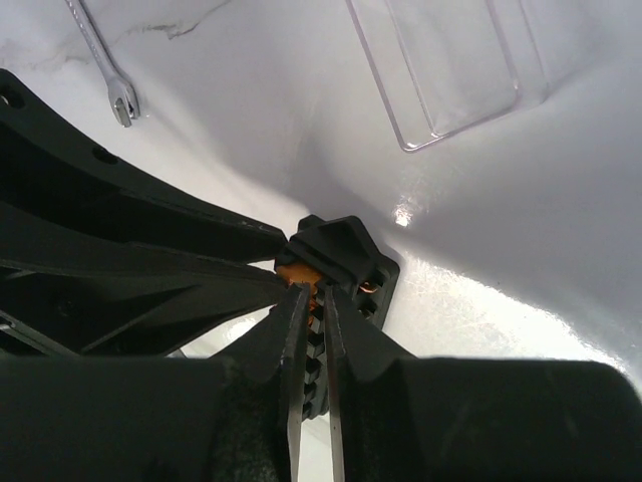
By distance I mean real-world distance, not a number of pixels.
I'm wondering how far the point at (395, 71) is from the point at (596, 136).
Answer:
Around 66 millimeters, point to point.
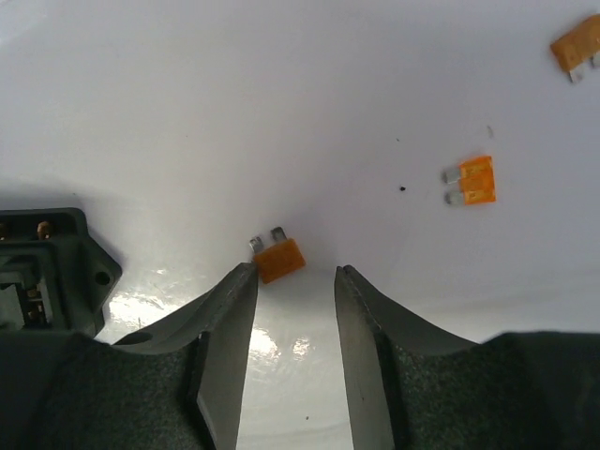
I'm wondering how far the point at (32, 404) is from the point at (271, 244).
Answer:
Around 119 millimeters, point to point.
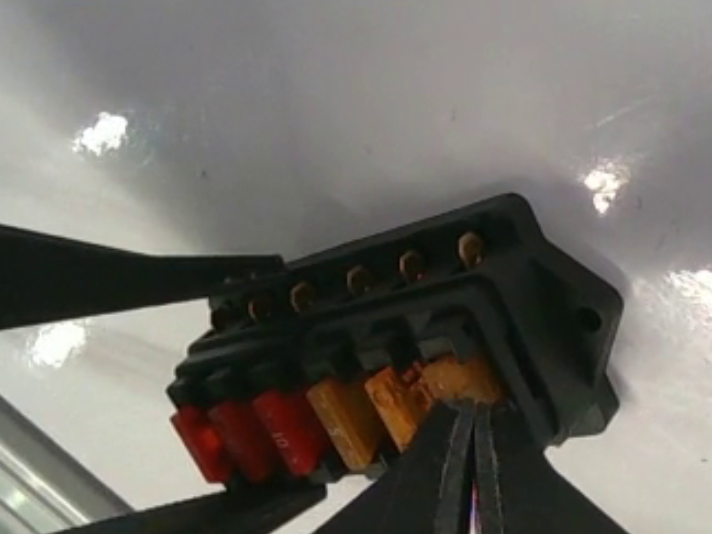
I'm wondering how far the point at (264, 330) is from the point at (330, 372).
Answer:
Around 28 millimeters, point to point.
